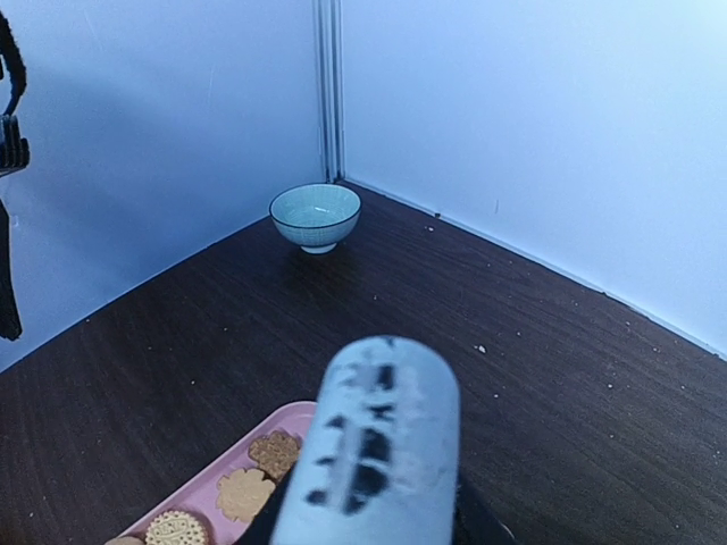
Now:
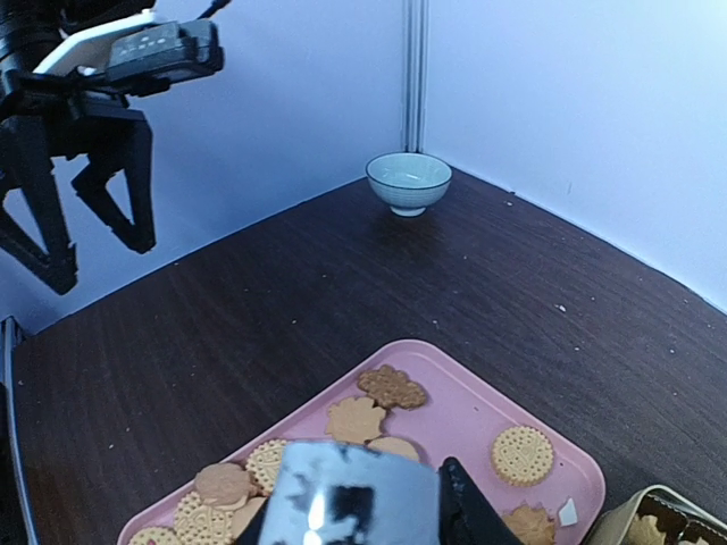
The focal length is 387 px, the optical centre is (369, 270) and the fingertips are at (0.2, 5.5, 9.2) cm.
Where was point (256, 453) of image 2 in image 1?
[153, 526]
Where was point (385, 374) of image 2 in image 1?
[275, 442]
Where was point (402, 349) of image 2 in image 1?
[296, 411]
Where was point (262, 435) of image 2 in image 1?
[157, 508]
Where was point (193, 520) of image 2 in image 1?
out of view
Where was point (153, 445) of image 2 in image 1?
[67, 514]
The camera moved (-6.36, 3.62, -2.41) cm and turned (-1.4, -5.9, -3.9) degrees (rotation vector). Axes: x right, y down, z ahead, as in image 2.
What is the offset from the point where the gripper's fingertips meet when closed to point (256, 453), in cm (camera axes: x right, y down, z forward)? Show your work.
Match in image 1: (153, 526)
Lens distortion: too large to triangulate
Depth ≈ 24.6 cm
Right of the camera ≈ -8.1 cm
Down from the camera ≈ 13.1 cm
From the fingertips = (right, down, depth) - fingertips = (-8.1, 13.1, 24.6) - (0.2, 5.5, 9.2) = (-8.3, 7.6, 15.4) cm
Would the fingertips close on that exact spot? no
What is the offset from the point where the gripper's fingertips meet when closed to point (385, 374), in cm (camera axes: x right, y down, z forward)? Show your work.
Match in image 1: (275, 442)
Lens distortion: too large to triangulate
Depth ≈ 30.3 cm
Right of the camera ≈ 1.3 cm
Down from the camera ≈ 8.4 cm
From the fingertips = (right, down, depth) - fingertips = (1.3, 8.4, 30.3) - (0.2, 5.5, 9.2) = (1.1, 2.9, 21.1) cm
Would the fingertips close on that exact spot? no
